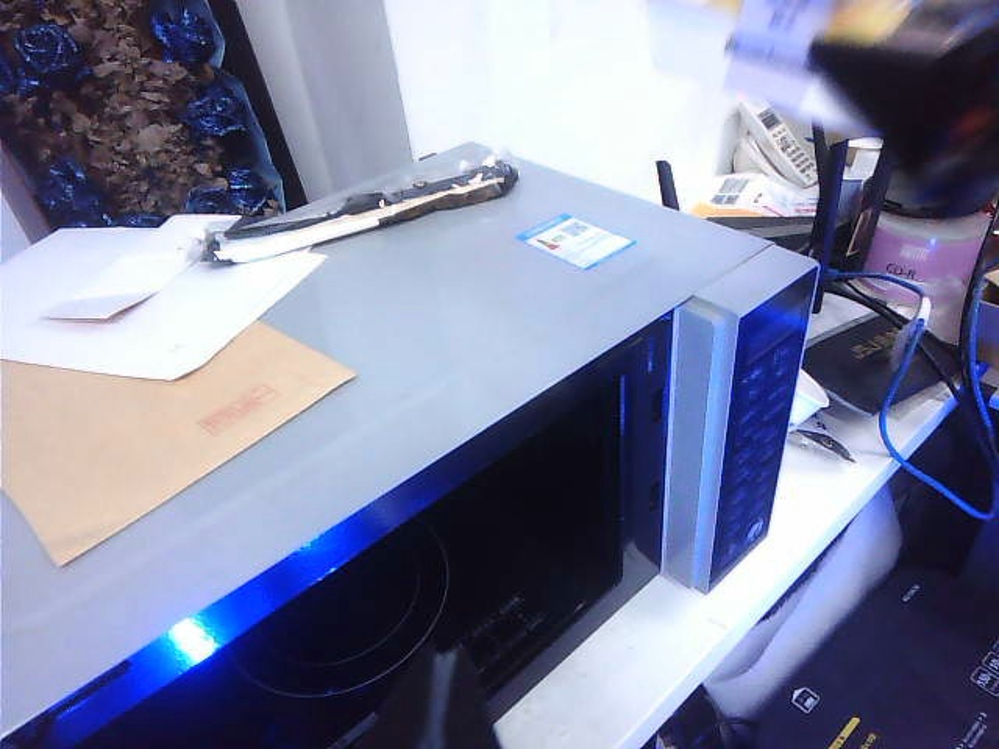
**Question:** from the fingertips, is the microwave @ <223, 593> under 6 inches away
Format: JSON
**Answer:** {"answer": false}

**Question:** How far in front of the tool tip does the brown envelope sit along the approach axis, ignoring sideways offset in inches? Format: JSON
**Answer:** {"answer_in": 7.8}

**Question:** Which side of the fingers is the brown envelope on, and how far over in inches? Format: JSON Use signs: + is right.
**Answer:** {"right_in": -6.9}

